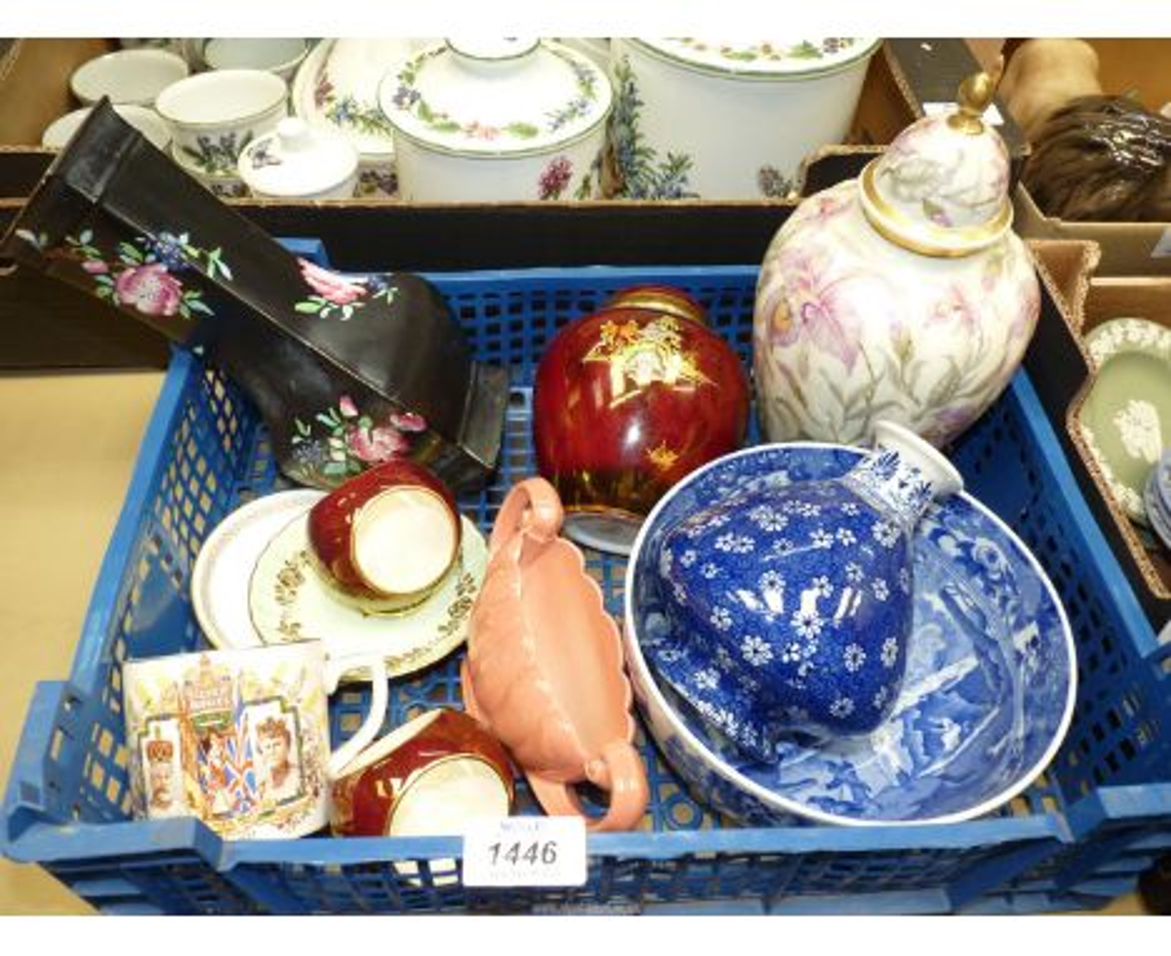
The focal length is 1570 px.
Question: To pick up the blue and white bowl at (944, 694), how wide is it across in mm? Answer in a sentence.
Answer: The estimated width of the blue and white bowl at (944, 694) is 223 mm.

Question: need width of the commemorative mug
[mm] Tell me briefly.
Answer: Edge to edge, the commemorative mug spans 115 mm.

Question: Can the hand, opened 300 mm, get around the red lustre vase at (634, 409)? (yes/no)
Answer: Yes

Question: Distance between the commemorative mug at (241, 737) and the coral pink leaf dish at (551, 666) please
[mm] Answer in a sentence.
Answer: A string stretched from the commemorative mug at (241, 737) to the coral pink leaf dish at (551, 666) would measure 143 mm.

